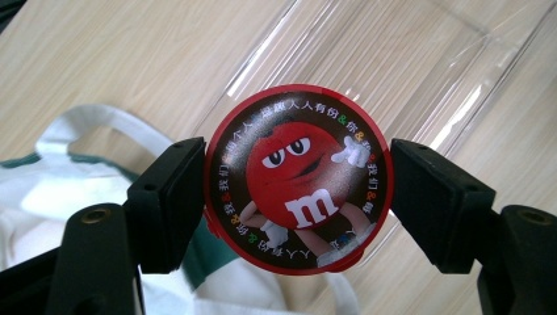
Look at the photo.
The depth of the round red candy tin is 0.086 metres.
The round red candy tin has a width of 0.058 metres.
